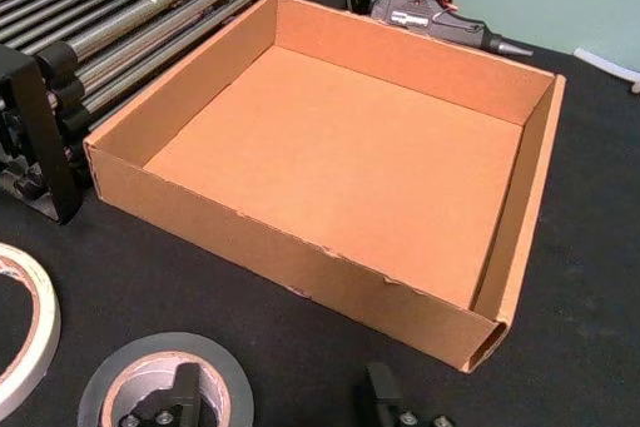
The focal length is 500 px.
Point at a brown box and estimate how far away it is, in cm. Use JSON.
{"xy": [356, 159], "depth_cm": 29.4}
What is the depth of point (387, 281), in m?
0.193
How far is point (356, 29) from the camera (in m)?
0.338
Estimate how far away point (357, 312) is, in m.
0.217
